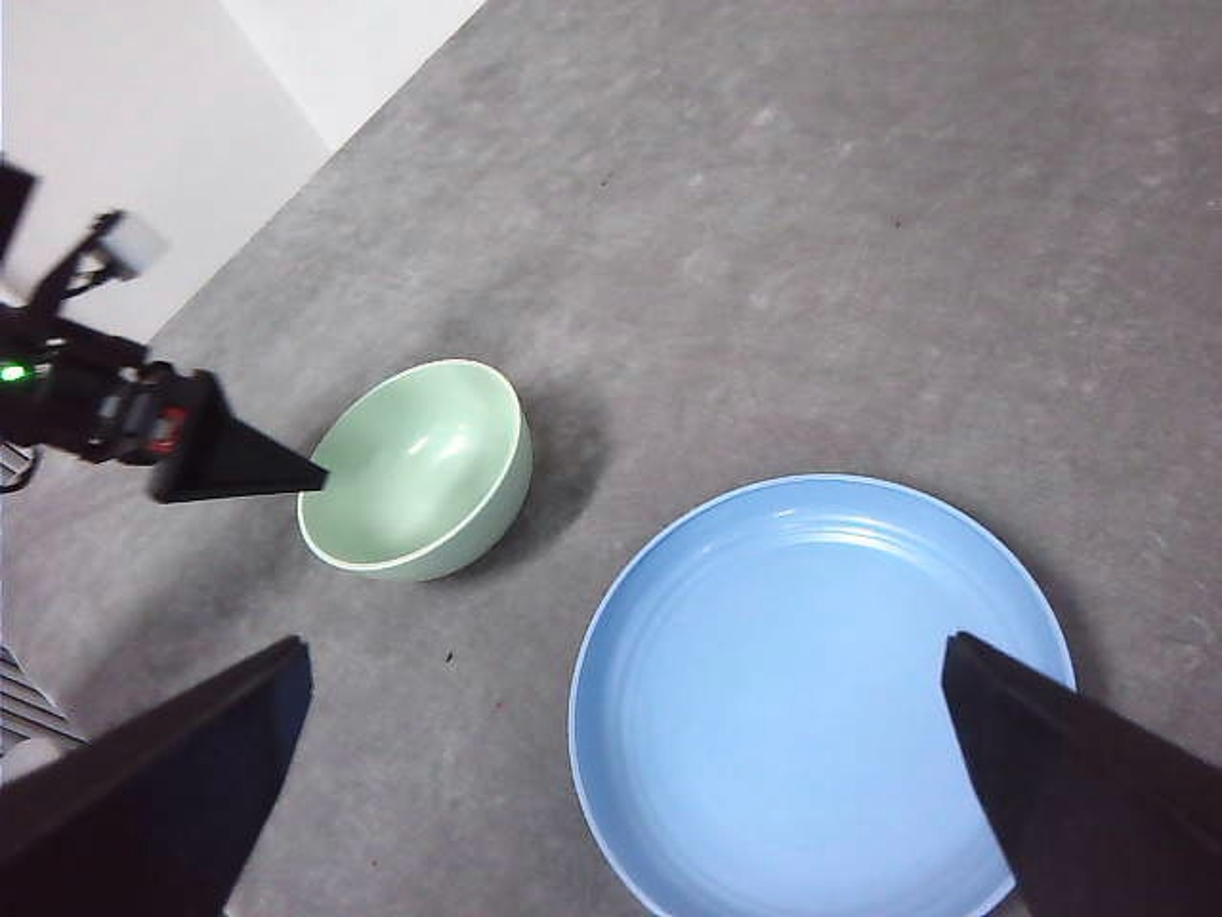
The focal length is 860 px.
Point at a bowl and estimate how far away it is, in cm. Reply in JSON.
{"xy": [426, 459], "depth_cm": 53.3}
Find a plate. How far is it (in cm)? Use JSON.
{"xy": [766, 755], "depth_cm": 35.3}
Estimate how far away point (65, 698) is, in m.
0.525
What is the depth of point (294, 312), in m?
0.687
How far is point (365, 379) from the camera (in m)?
0.605
